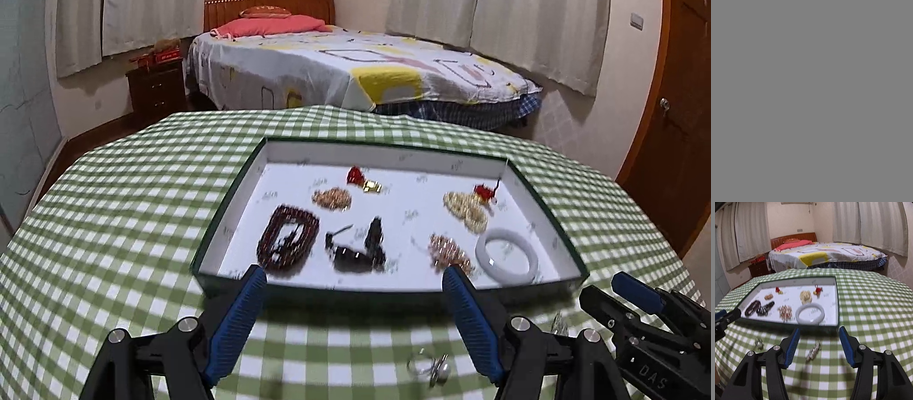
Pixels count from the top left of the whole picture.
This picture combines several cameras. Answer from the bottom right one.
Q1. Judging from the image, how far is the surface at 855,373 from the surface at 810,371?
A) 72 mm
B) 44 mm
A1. A

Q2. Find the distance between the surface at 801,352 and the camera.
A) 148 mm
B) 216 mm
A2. A

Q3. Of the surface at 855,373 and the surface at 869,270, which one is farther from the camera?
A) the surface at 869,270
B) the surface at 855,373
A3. A

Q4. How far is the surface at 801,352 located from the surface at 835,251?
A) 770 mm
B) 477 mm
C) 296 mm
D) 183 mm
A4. A

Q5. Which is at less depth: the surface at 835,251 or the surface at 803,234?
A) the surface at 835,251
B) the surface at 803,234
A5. A

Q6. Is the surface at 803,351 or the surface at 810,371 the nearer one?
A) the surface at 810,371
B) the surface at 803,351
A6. A

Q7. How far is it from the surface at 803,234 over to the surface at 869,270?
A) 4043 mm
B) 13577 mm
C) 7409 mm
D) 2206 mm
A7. D

